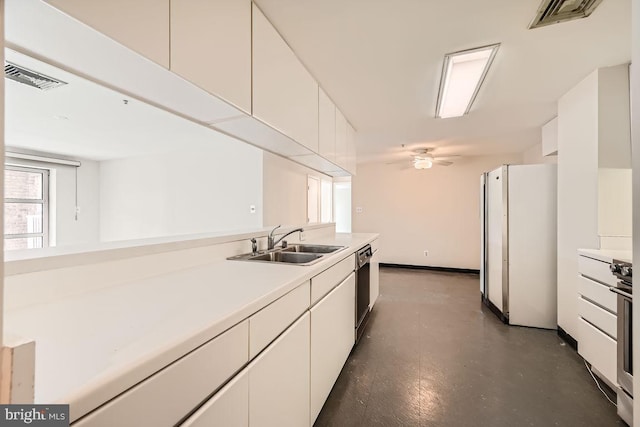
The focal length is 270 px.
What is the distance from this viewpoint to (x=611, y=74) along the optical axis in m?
2.16

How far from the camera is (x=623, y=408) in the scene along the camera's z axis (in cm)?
158

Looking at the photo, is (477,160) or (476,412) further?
(477,160)

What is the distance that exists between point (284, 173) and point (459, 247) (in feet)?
13.2

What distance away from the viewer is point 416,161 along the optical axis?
4.81m

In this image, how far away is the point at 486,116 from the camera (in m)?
3.23

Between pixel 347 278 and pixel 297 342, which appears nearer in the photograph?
pixel 297 342

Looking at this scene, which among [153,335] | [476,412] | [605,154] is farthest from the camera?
[605,154]

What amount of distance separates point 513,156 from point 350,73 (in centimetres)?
464

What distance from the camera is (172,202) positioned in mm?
4598

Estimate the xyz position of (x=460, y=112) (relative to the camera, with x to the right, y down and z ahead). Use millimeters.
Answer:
(1608, -1156, 3076)

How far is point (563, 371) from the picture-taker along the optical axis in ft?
6.89

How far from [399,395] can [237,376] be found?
144 centimetres

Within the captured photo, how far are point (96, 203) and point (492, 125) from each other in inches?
287

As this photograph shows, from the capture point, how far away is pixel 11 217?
15.3 feet

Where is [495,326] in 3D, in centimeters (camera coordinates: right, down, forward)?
(192, 124, 294)

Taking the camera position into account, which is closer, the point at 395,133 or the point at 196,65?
the point at 196,65

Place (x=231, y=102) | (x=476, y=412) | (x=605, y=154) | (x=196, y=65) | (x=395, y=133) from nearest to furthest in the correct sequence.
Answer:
(x=196, y=65) → (x=231, y=102) → (x=476, y=412) → (x=605, y=154) → (x=395, y=133)

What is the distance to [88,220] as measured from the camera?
5555mm

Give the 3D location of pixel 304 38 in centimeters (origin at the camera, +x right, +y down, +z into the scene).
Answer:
(-11, -120, 184)

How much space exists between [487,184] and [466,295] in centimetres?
169

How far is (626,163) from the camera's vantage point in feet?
6.93

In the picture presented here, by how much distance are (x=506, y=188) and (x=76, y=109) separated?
15.7 feet
